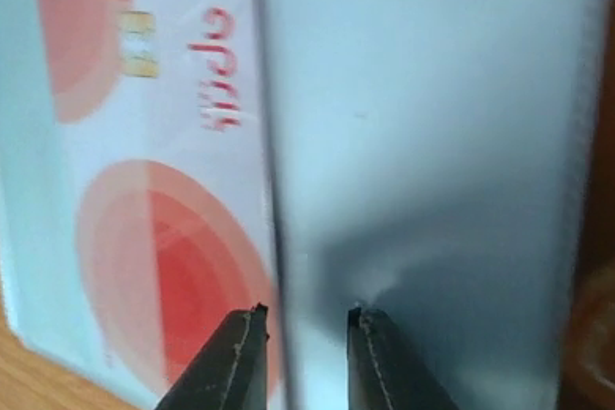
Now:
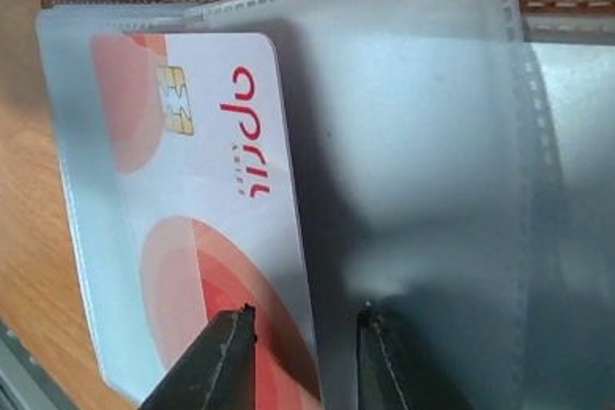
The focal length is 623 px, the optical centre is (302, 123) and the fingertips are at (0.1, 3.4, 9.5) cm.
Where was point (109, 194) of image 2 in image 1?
[42, 149]
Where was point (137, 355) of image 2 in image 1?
[64, 313]
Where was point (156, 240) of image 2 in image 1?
[101, 186]
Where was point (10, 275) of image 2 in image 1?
out of view
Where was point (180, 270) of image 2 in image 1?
[128, 214]
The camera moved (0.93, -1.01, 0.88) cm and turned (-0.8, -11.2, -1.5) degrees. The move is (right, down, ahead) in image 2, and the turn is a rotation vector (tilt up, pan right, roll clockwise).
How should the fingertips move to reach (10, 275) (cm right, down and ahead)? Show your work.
Same point in image 1: out of view, so can't triangulate
Depth by eye ≈ 25.8 cm
Right of the camera ≈ -12.3 cm
Down from the camera ≈ 6.4 cm
Offset = (right, down, depth) - fingertips = (-12.3, 6.4, 25.8) - (0.1, 3.4, 9.5) = (-12.4, 3.0, 16.3) cm
Is that point where the fingertips would close? no
